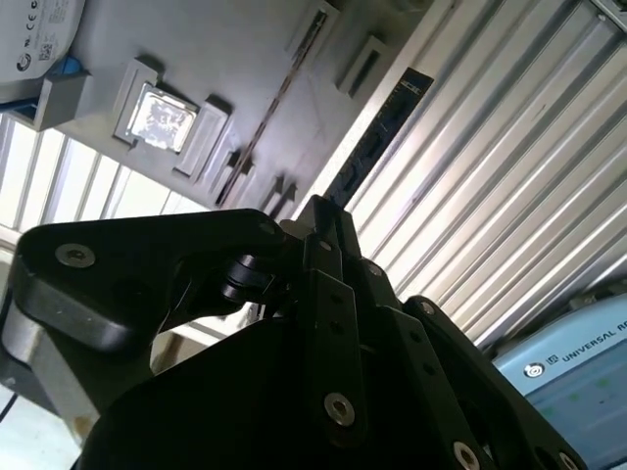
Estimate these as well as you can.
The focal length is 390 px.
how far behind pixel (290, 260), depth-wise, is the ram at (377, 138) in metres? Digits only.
0.034
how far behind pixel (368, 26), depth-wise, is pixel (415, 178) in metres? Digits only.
0.054
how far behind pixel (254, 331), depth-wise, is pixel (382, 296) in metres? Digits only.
0.028
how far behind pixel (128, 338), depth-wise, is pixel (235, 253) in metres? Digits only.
0.033
